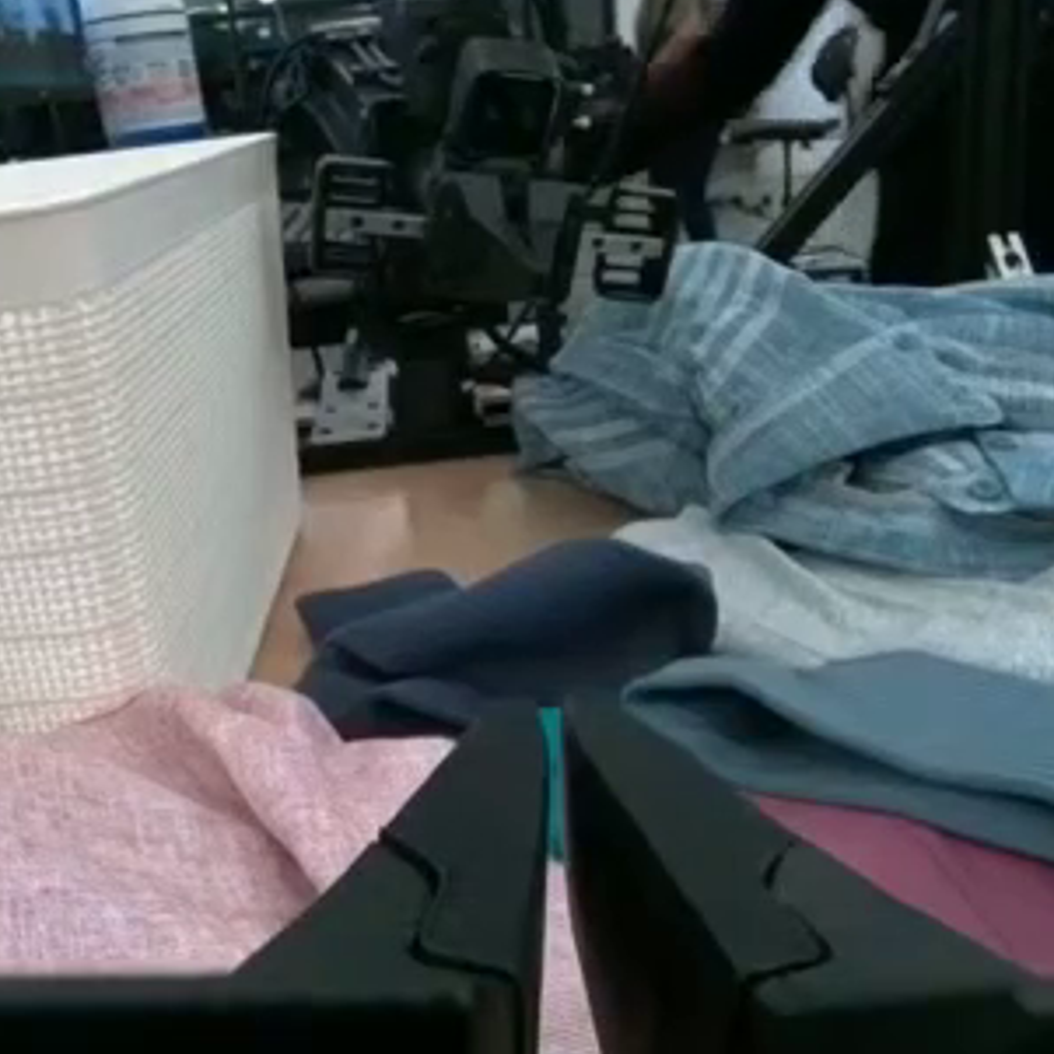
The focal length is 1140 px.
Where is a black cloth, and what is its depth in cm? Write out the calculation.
Location: (600, 611)
Edge pixels: (303, 678), (712, 598)
Apparent size = √((712 − 303)² + (678 − 598)²) = 417 px
Physical size ≈ 16.8 cm
Depth = focal length × physical size / apparent size = 1140 × 16.8 / 417 = 45.9 cm
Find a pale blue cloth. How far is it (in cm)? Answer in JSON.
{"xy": [926, 432], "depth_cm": 52.7}
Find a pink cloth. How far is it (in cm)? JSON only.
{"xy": [110, 845], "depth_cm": 24.3}
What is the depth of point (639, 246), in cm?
58.1
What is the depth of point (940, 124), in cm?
73.0
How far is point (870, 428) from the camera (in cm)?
52.3
